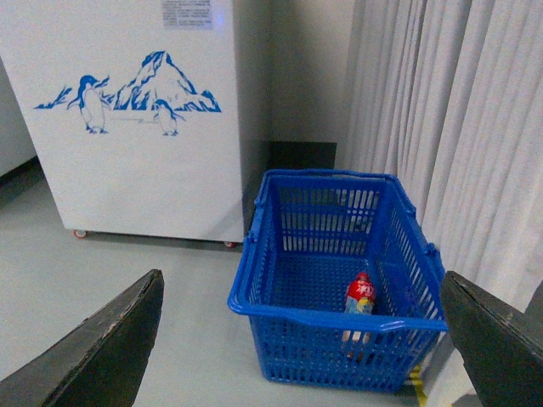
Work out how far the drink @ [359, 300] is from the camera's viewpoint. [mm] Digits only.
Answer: 670
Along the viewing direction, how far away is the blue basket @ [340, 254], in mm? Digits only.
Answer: 850
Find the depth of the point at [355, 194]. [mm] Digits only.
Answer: 750
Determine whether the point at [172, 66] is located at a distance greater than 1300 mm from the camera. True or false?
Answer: False.
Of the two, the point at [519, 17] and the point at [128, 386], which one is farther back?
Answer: point at [519, 17]
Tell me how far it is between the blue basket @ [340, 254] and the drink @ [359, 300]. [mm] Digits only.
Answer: 192
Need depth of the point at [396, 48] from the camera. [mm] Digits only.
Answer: 646
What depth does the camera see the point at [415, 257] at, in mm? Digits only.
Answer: 507
